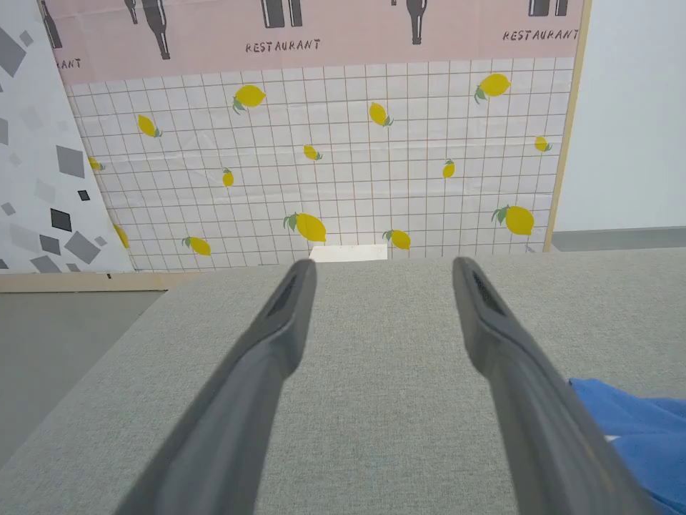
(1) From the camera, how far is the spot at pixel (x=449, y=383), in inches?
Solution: 10.6
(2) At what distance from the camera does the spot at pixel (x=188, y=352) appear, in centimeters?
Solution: 34.8
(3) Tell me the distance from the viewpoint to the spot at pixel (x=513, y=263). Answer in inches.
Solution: 16.5
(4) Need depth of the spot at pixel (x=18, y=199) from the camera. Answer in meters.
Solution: 0.969
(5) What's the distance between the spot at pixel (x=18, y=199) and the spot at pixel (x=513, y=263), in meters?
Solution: 1.224
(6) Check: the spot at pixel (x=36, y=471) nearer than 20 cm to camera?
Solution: no
